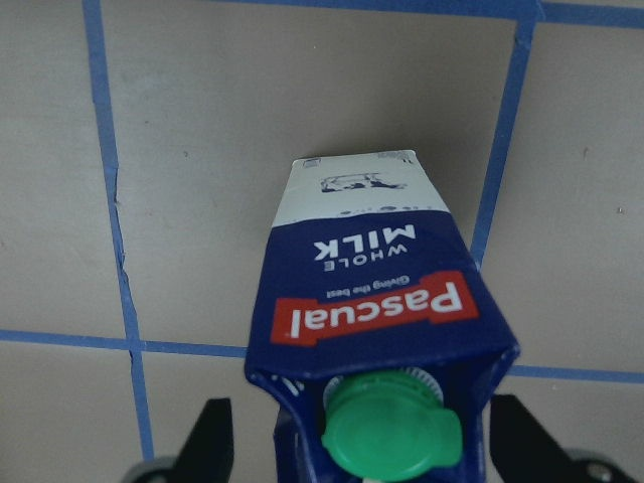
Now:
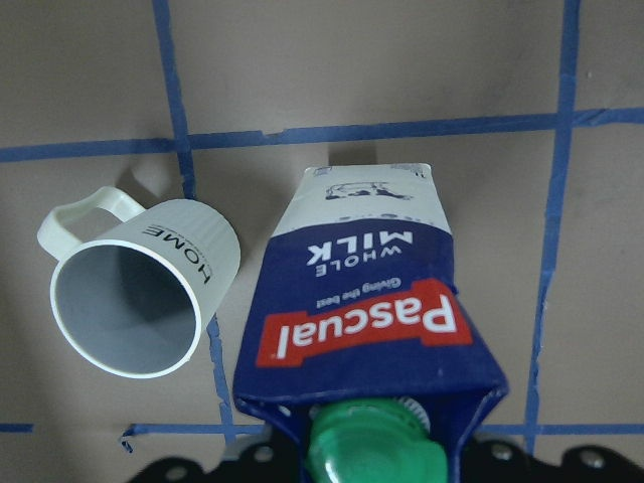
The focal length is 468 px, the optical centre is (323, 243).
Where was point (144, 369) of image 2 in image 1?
out of view
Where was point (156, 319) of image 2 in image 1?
out of view
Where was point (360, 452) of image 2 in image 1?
moved
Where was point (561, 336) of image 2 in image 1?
[143, 245]
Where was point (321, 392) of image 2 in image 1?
moved
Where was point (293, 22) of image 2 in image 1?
out of view
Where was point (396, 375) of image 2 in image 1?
moved
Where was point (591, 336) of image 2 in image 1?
[173, 248]
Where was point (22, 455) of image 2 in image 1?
out of view
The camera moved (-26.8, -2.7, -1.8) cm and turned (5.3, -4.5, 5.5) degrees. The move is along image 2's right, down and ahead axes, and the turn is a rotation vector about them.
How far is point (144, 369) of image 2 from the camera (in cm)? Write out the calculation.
Match in image 1: out of view, so can't triangulate
Depth by eye ≈ 26.6 cm
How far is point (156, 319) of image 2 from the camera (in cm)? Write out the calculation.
Match in image 1: out of view, so can't triangulate
Depth by eye ≈ 31.0 cm
